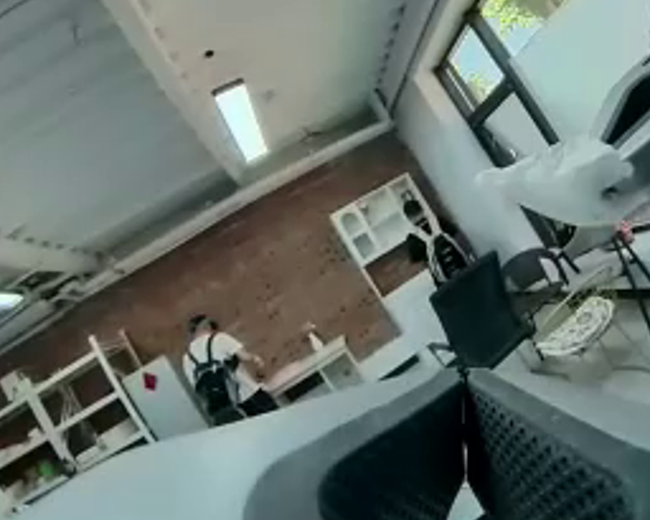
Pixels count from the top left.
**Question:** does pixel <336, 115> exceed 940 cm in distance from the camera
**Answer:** no

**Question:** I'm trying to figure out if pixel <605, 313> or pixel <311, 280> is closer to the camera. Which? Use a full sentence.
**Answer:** Comparing pixel <605, 313> and pixel <311, 280>, the smaller distance from the camera belongs to pixel <605, 313>.

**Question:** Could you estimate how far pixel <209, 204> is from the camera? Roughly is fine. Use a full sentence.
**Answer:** Judging by eye, pixel <209, 204> is 418 cm from the camera.

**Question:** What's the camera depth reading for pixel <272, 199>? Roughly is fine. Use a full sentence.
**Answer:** The depth of pixel <272, 199> is 434 cm.

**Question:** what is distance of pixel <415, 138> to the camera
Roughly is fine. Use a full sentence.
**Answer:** In this image, the depth of pixel <415, 138> is roughly 408 cm.

